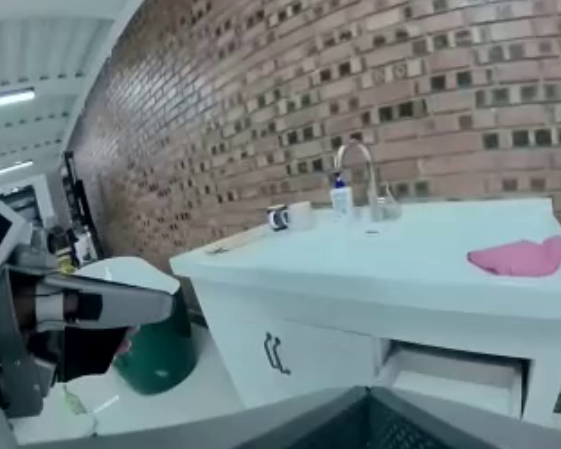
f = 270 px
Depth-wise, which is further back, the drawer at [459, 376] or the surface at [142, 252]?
The surface at [142, 252].
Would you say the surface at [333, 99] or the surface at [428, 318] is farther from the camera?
The surface at [333, 99].
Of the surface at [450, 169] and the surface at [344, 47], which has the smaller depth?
The surface at [450, 169].
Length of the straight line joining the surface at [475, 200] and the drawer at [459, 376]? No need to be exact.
52 centimetres.
